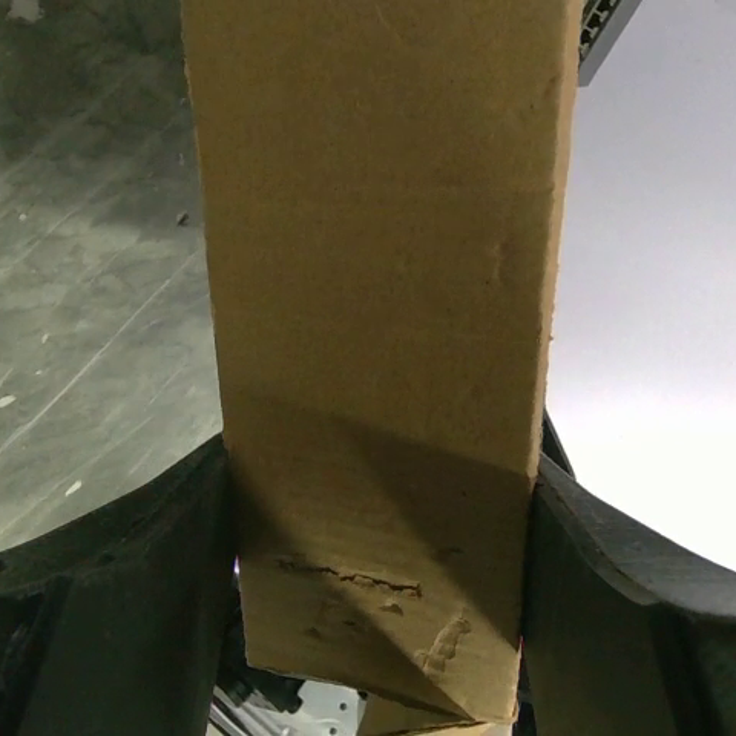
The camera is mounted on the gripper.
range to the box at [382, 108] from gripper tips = 78 millimeters.
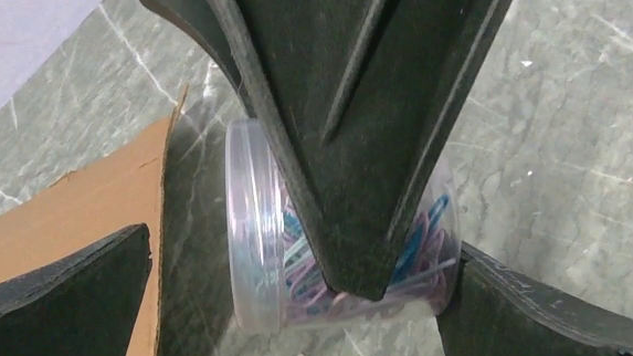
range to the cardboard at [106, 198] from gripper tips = 233 millimeters.
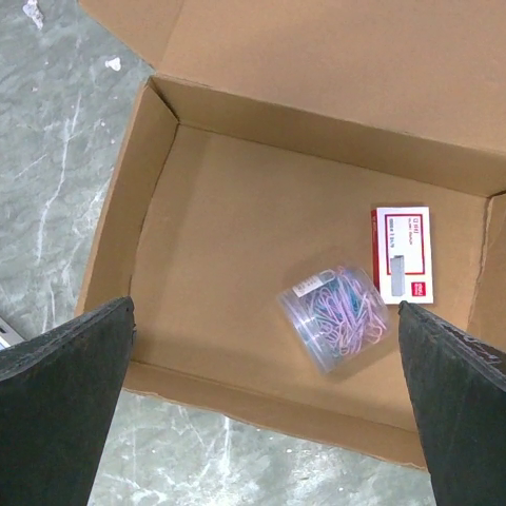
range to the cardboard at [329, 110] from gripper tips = 178 millimeters.
